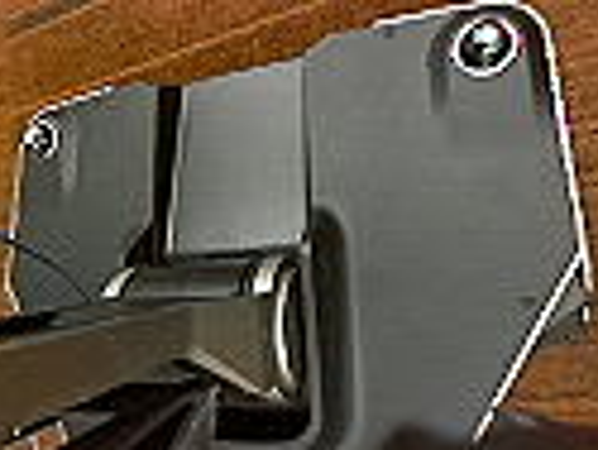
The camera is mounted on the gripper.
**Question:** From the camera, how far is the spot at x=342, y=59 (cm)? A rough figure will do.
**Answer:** 45 centimetres

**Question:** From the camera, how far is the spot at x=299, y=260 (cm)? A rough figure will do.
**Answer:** 38 centimetres

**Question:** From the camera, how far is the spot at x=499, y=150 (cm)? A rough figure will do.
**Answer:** 39 centimetres

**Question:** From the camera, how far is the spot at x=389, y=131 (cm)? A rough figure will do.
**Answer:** 42 centimetres

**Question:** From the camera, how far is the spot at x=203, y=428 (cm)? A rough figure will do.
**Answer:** 12 centimetres

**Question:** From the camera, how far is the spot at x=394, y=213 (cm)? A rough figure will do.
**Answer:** 40 centimetres

